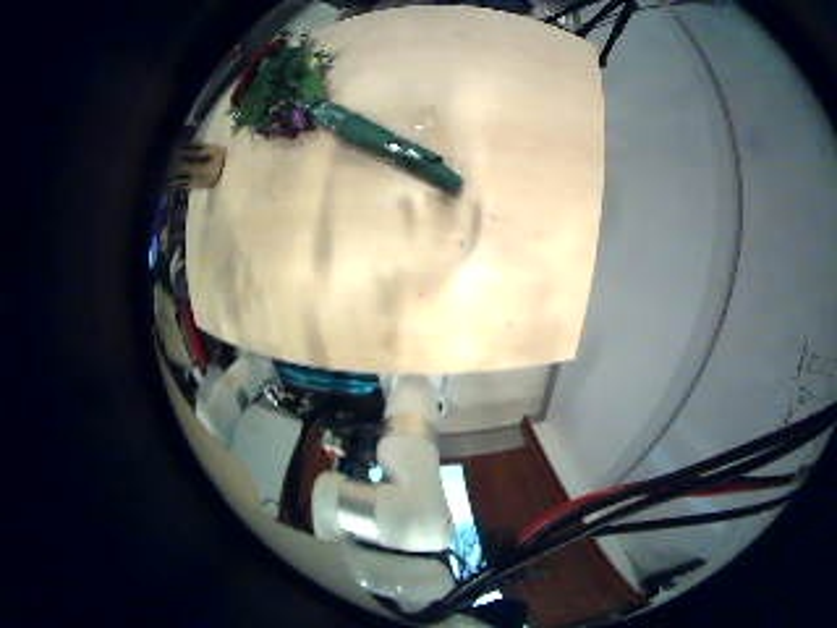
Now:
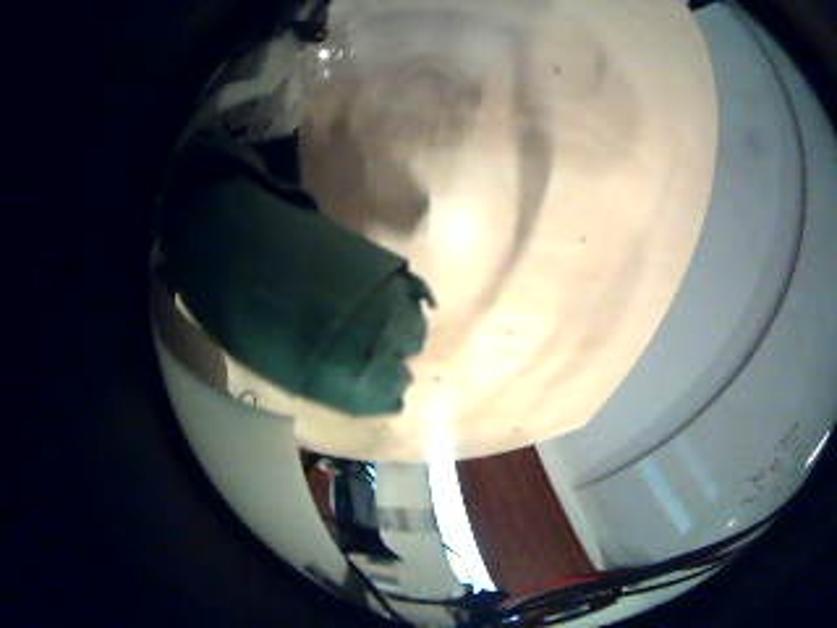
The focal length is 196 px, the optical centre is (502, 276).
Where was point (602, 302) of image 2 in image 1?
[543, 213]
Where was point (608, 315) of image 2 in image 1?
[549, 223]
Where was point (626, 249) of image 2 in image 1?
[550, 188]
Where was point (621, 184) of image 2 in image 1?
[541, 159]
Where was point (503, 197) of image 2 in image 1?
[492, 163]
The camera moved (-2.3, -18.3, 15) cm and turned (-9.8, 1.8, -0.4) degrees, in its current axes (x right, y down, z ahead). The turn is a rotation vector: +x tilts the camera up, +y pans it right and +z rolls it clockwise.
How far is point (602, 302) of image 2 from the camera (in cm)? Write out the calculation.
In image 1: (543, 213)
Lens distortion: small
With the camera's turn undone = (543, 213) rotated by (9.8, -1.8, 0.4) degrees = (540, 174)
Disparity in y = 174 - 302 = -128 px
Pixels from centre = 174 - 276 = -102 px
Depth = (focal length * move down - pixels from centre * move ahead) / disparity = (196 * (-18.3) - (-102) * 15) / (-128) = (-3586.8 - (-1530)) / (-128) = -2056.8 / (-128) = 16.1 cm
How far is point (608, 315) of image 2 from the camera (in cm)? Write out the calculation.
In image 1: (549, 223)
Lens distortion: too large to triangulate
Estimated depth ~ 16.4 cm
